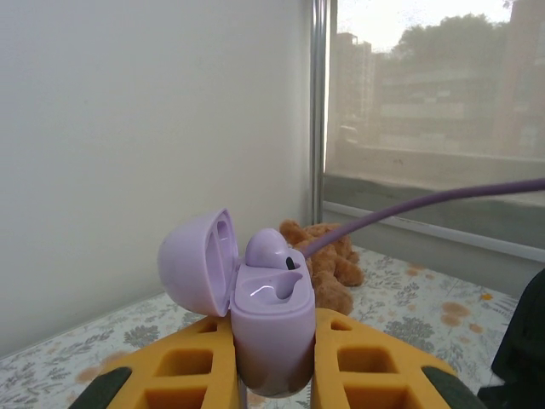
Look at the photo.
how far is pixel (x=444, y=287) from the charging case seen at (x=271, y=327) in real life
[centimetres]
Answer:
73.1 cm
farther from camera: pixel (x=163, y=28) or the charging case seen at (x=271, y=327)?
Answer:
pixel (x=163, y=28)
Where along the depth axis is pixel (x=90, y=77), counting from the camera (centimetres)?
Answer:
58.4 cm
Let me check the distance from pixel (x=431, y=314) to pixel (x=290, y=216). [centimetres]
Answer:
50.9 cm
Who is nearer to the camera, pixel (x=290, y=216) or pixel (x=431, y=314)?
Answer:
pixel (x=431, y=314)
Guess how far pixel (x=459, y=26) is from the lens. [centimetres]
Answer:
71.6 cm
